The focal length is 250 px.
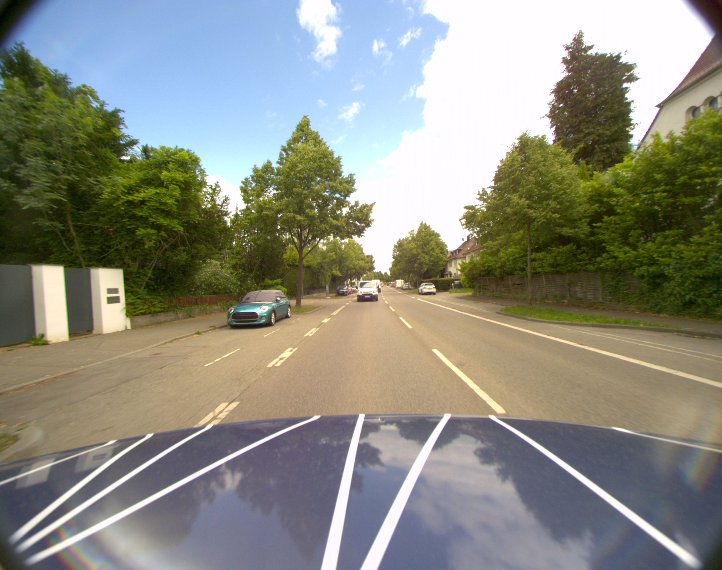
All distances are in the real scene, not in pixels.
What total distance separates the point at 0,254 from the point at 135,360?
747 cm

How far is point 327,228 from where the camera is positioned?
14536 mm

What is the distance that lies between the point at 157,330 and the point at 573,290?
19006mm

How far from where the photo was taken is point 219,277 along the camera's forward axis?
15132mm

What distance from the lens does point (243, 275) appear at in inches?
723

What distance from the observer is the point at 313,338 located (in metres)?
8.11

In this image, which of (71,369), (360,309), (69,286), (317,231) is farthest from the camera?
(360,309)

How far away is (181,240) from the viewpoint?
11263 mm

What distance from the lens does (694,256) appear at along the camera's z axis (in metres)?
7.86

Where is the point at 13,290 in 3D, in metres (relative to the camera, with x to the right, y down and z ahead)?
(-8.67, 0.08, 6.30)

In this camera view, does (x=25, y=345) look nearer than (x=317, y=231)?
Yes

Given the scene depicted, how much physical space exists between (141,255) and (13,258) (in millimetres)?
3425

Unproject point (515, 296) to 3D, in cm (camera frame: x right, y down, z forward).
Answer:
(1096, 65, 1813)

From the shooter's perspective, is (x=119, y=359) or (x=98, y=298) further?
(x=98, y=298)

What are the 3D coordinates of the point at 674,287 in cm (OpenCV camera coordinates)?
(1009, -1, 819)

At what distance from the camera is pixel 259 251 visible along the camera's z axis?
17.5 meters

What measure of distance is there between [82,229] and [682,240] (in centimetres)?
2053

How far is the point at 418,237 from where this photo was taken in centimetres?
3946

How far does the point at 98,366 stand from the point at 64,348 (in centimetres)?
251

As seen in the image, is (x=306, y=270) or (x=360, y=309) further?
(x=306, y=270)

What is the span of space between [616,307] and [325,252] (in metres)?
26.5

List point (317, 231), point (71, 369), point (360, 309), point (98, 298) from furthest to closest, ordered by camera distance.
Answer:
point (360, 309), point (317, 231), point (98, 298), point (71, 369)

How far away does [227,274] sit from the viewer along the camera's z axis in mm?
16422
